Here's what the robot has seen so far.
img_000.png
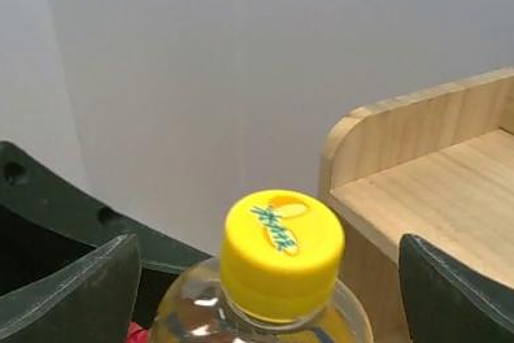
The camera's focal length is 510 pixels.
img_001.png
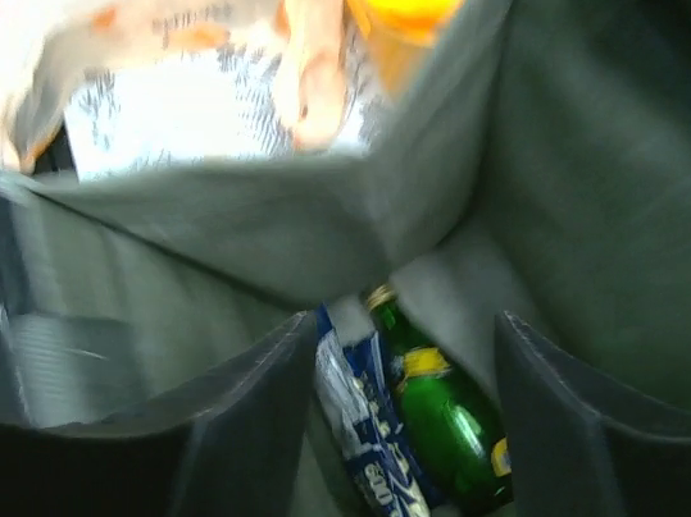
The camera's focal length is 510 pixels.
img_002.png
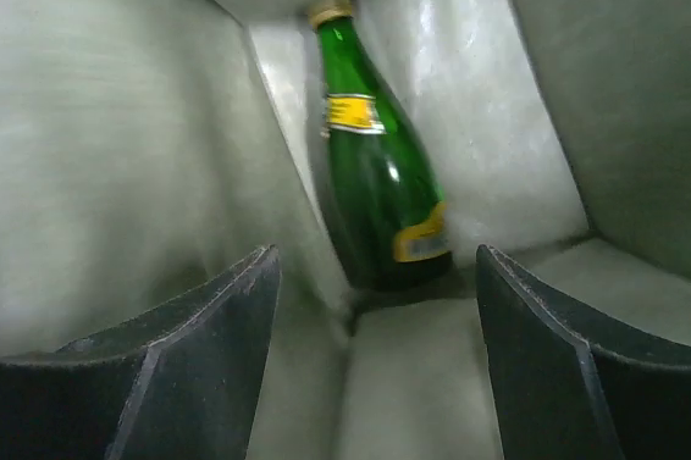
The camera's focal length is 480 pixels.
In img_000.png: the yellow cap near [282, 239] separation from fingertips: 3.0cm.
